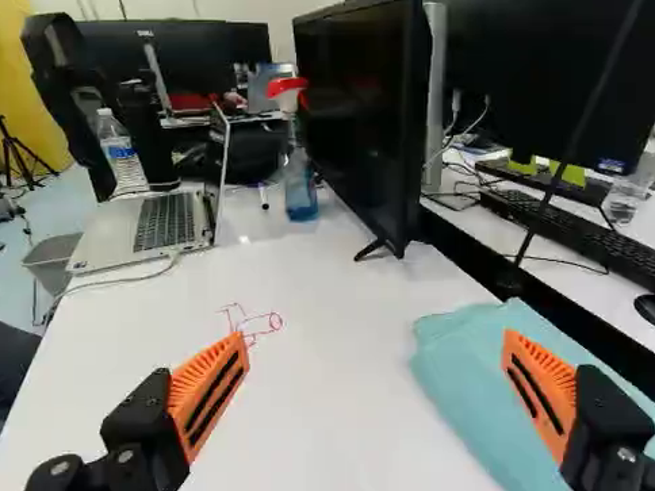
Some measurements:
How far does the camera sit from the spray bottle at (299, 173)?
67.9 centimetres.
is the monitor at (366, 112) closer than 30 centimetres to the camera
No.
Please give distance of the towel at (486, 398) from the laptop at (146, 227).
68.1 centimetres.
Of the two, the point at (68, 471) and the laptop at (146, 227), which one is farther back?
The laptop at (146, 227).
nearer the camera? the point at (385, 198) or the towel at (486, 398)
The towel at (486, 398).
